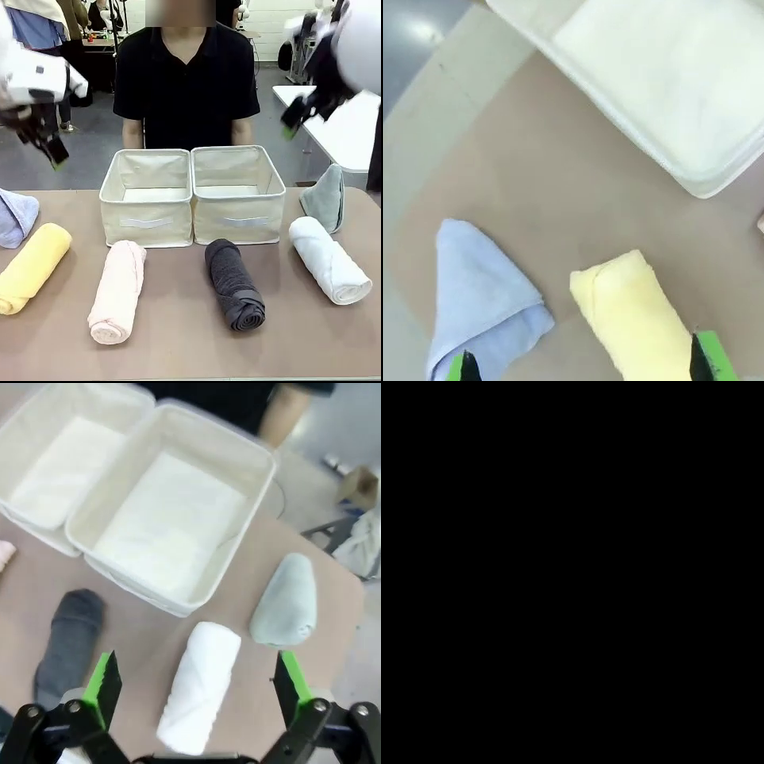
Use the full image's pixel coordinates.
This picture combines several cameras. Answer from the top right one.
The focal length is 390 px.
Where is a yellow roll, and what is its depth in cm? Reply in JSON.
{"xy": [642, 344], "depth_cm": 36.4}
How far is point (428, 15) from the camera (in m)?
1.65
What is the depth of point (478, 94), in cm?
152.0
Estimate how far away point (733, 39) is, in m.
0.35
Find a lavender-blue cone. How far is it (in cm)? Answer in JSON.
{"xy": [482, 306], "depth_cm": 39.7}
